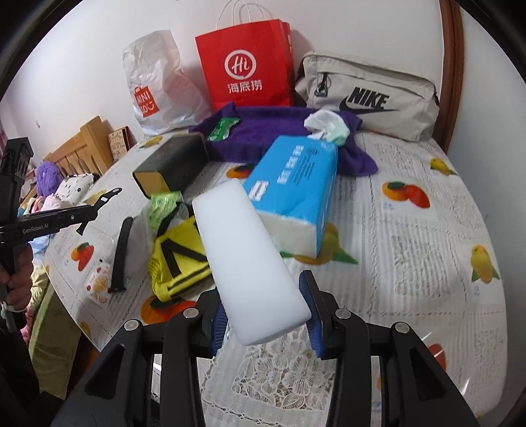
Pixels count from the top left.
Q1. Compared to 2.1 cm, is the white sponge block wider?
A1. yes

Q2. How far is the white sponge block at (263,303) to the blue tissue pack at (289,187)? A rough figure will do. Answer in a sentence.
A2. The vector from the white sponge block at (263,303) to the blue tissue pack at (289,187) has a length of 13 cm.

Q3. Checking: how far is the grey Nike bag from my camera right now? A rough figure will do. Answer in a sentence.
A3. The grey Nike bag sits 32 cm from the camera.

